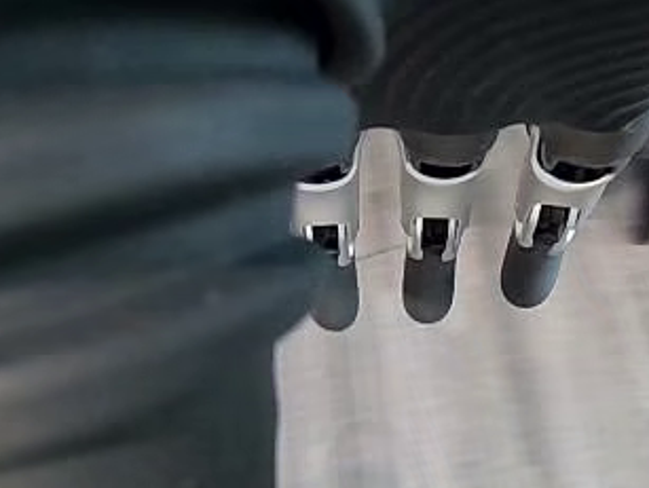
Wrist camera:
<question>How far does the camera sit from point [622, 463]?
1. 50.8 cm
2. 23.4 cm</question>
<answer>1.</answer>
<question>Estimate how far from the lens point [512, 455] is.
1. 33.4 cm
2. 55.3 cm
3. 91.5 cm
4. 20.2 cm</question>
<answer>2.</answer>
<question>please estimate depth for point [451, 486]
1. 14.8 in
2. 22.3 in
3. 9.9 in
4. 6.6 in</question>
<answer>2.</answer>
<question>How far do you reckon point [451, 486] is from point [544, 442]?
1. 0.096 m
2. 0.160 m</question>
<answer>1.</answer>
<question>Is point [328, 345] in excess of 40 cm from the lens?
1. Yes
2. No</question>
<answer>1.</answer>
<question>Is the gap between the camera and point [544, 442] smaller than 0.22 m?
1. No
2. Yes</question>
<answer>1.</answer>
